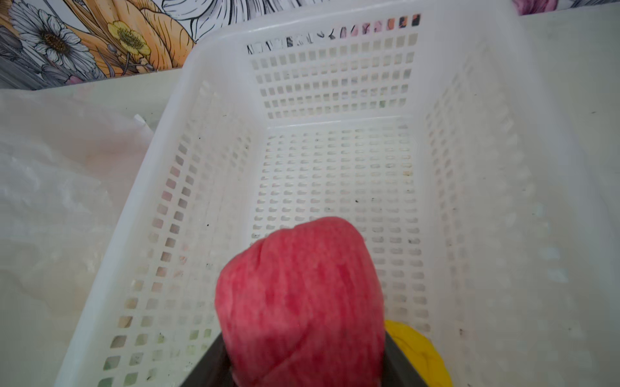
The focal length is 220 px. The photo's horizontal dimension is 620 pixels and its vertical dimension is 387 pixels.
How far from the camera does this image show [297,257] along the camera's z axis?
0.07m

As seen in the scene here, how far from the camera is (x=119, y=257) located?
0.482 ft

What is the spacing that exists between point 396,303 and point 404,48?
21.8cm

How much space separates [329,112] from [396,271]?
0.18m

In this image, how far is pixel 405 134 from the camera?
238 millimetres

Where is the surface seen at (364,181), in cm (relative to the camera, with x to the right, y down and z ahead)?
(6.5, -2.3, 23.2)

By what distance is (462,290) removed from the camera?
161 mm

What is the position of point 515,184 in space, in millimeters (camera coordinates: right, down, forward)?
(121, -11, 124)

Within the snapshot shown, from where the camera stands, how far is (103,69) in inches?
18.54

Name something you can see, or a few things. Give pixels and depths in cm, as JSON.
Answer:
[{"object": "red fruit", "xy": [299, 302], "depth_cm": 6.6}, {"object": "basket", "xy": [335, 76], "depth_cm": 23.1}]

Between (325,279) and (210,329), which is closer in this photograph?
(325,279)

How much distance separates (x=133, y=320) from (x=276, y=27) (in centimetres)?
25.0

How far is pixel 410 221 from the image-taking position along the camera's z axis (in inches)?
8.03

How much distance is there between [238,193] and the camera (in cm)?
25.2

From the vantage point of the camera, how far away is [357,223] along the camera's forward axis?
0.710 feet

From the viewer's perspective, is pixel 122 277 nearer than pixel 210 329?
Yes

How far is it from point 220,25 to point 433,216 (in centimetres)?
41.9

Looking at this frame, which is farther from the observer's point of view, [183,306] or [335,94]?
[335,94]
